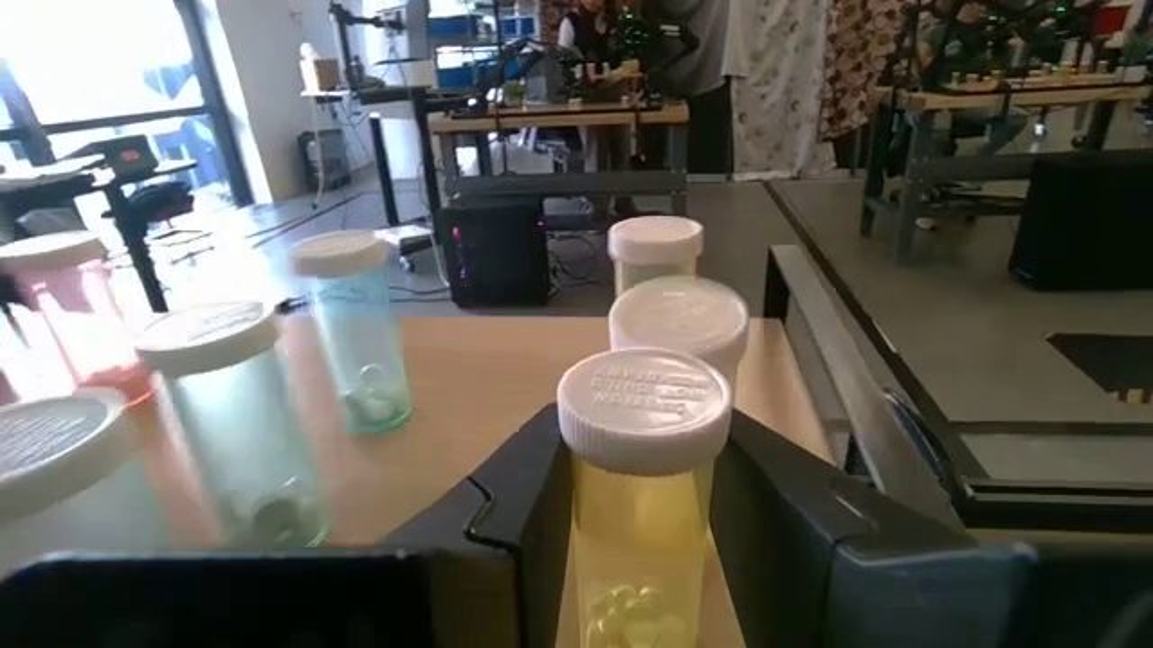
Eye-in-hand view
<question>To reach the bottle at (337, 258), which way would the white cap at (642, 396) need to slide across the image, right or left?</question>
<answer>left</answer>
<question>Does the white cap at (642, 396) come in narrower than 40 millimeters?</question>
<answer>yep</answer>
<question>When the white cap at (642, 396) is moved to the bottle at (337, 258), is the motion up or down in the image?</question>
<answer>up</answer>
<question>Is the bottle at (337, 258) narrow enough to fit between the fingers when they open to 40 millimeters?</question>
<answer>yep</answer>
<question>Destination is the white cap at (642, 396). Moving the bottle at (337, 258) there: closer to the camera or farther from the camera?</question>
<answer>closer</answer>
